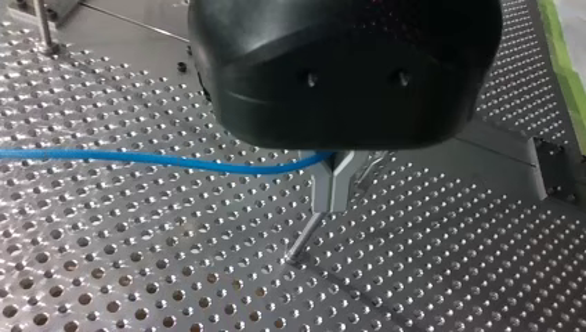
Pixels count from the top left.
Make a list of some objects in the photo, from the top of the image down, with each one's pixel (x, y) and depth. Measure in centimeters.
- metal post: [47, 46]; 40.6 cm
- black metal bracket: [556, 177]; 52.8 cm
- metal post: [293, 253]; 35.2 cm

